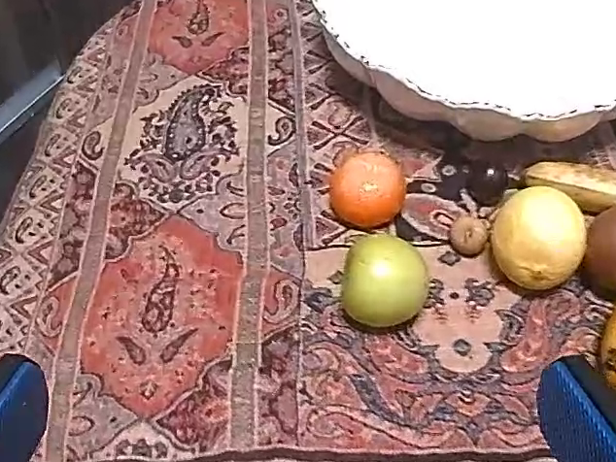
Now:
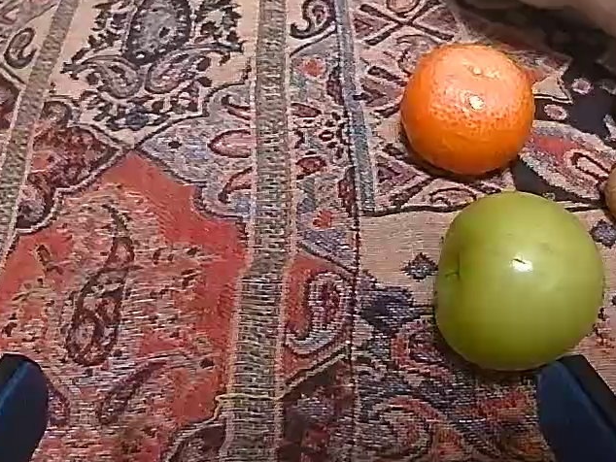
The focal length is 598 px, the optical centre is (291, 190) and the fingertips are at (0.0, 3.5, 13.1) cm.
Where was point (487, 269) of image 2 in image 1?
[361, 277]
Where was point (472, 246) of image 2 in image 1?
[354, 266]
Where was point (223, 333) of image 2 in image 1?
[230, 312]
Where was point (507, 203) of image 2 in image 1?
[374, 243]
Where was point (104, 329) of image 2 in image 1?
[164, 312]
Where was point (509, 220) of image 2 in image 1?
[373, 253]
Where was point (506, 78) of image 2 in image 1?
[386, 171]
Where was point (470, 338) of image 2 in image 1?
[356, 312]
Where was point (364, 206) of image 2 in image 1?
[307, 245]
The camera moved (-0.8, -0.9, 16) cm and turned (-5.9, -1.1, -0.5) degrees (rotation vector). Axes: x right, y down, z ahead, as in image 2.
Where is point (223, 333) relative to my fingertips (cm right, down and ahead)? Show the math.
In image 1: (230, 312)
Lens distortion: small
With the camera's turn undone = (230, 312) rotated by (5.9, 1.1, 0.5) degrees = (242, 248)
Disparity in y = 248 - 333 = -85 px
Pixels from centre = 248 - 190 = 58 px
Depth = (focal length · move down - pixels from centre · move ahead) / disparity = (598 · (-0.9) - 58 · 16) / (-85) = (-538.2 - 928) / (-85) = -1466.2 / (-85) = 17.2 cm
Right of the camera = (x - centre x) · depth / focal length = (223 - 291) · 17.2 / 598 = -2.0 cm
Down from the camera = (y - centre y) · depth / focal length = (333 - 190) · 17.2 / 598 = 4.1 cm
From the fingertips = (right, down, depth) - fingertips = (-2.0, 4.1, 17.2) - (0.0, 3.5, 13.1) = (-2.0, 0.6, 4.1) cm
Is that point where the fingertips would close? no
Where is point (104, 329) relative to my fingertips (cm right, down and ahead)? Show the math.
In image 1: (164, 312)
Lens distortion: large, but it mostly cancels out here
With the camera's turn undone = (164, 312) rotated by (5.9, 1.1, 0.5) degrees = (177, 248)
Disparity in y = 248 - 329 = -81 px
Pixels from centre = 248 - 190 = 58 px
Depth = (focal length · move down - pixels from centre · move ahead) / disparity = (598 · (-0.9) - 58 · 16) / (-81) = (-538.2 - 928) / (-81) = -1466.2 / (-81) = 18.1 cm
Right of the camera ≈ -6.0 cm
Down from the camera ≈ 4.4 cm
From the fingertips = (right, down, depth) - fingertips = (-6.0, 4.4, 18.1) - (0.0, 3.5, 13.1) = (-6.0, 0.9, 5.0) cm
Is that point where the fingertips would close? no
